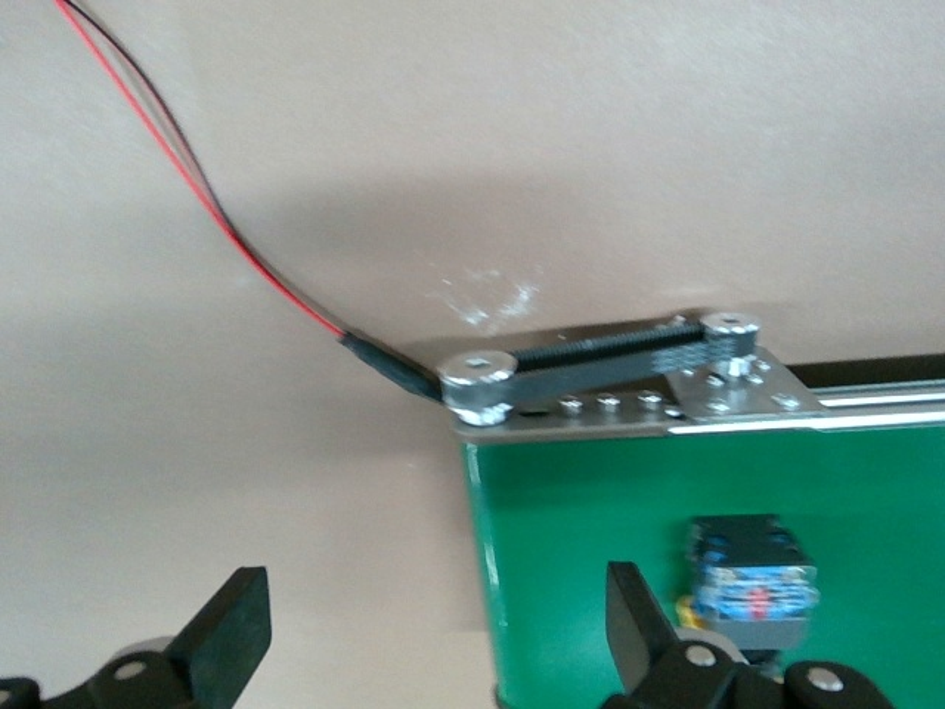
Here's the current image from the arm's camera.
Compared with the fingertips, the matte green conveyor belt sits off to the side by 1.7 inches right.
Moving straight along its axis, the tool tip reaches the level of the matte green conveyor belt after 2.4 inches.
